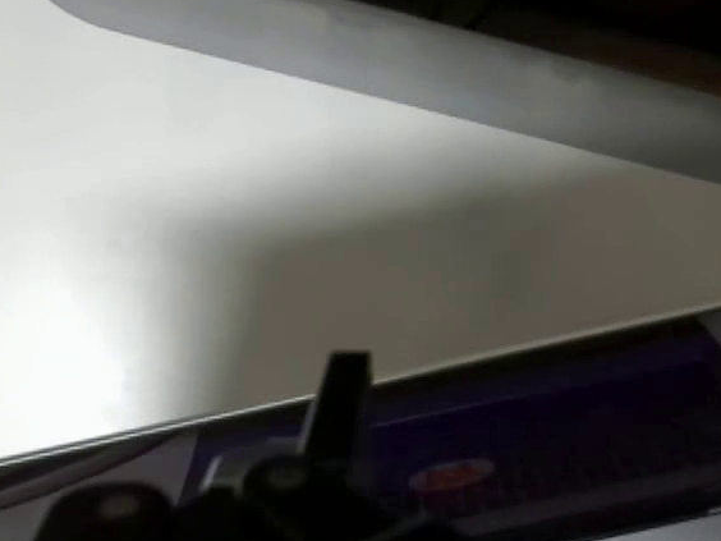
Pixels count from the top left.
The camera sees pixel column 200, row 154 at a depth of 38.9 cm.
The camera is separated from pixel column 168, row 129 by 38.8 cm.
In camera coordinates, pixel column 598, row 125 has a depth of 37.9 cm.
In camera coordinates, pixel column 589, row 322 has a depth of 39.1 cm.
The distance from the camera to pixel column 373, row 91 is 38.1 cm.
